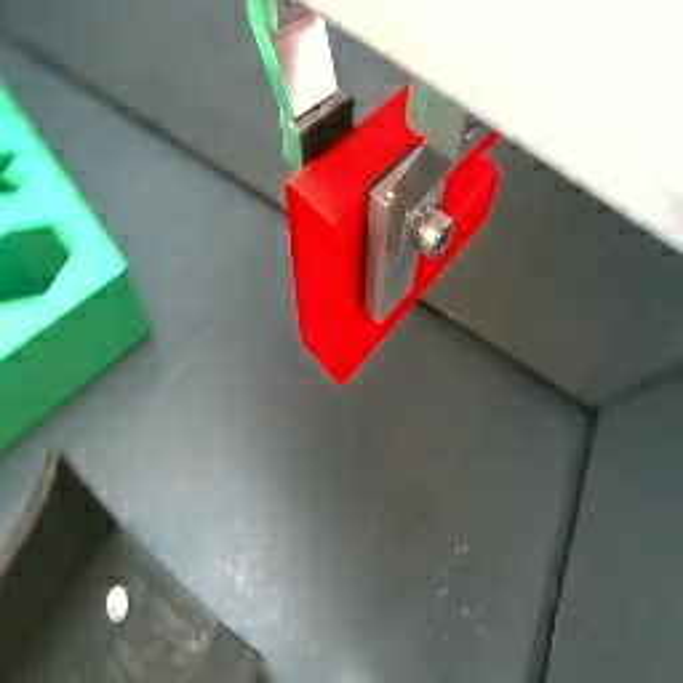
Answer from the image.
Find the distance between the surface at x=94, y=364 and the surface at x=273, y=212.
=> It's about 16.3 cm.
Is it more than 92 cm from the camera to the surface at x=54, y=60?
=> No.
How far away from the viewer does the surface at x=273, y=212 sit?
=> It's about 35.1 cm away.
